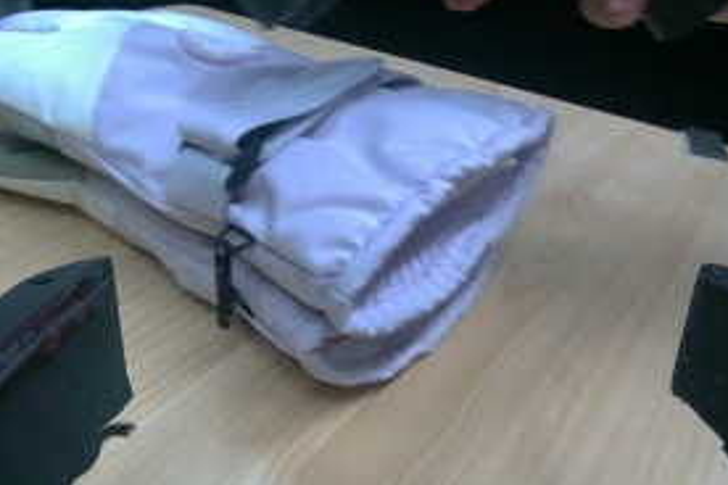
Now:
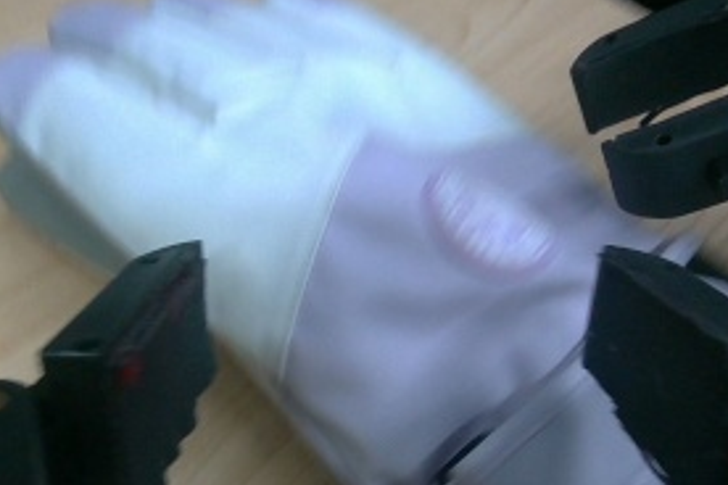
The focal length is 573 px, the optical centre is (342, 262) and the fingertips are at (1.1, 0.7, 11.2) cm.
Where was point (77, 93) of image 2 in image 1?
out of view
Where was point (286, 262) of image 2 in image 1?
[91, 75]
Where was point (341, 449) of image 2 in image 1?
[127, 170]
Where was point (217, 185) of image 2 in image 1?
[50, 54]
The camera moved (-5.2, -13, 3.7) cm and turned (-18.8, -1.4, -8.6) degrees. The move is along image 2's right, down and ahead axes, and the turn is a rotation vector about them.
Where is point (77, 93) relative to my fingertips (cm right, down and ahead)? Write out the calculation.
Same point in image 1: out of view, so can't triangulate
Estimated depth ~ 14.0 cm
Right of the camera = (x - centre x) * depth / focal length = (77 - 342) * 14.0 / 573 = -6.5 cm
Down from the camera = (y - centre y) * depth / focal length = (93 - 262) * 14.0 / 573 = -4.1 cm
Offset = (right, down, depth) - fingertips = (-6.5, -4.1, 14.0) - (1.1, 0.7, 11.2) = (-7.6, -4.8, 2.8) cm
Between the fingers? no
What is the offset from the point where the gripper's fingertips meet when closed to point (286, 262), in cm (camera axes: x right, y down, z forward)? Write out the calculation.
Same point in image 1: (91, 75)
Lens distortion: small
Without the rotation = (91, 75) rotated by (18.8, 1.4, 8.6) degrees = (112, -209)
Parallax in y = -209 - 262 = -471 px
Pixels from centre = -209 - 262 = -471 px
Depth = (focal length * move down - pixels from centre * move ahead) / parallax = (573 * (-13) - (-471) * 3.7) / (-471) = (-7449 - (-1742.7)) / (-471) = -5706.3 / (-471) = 12.1 cm
Right of the camera = (x - centre x) * depth / focal length = (286 - 342) * 12.1 / 573 = -1.2 cm
Down from the camera = (y - centre y) * depth / focal length = (262 - 262) * 12.1 / 573 = 0.0 cm
Offset = (right, down, depth) - fingertips = (-1.2, 0.0, 12.1) - (1.1, 0.7, 11.2) = (-2.3, -0.7, 0.9) cm
Between the fingers? maybe
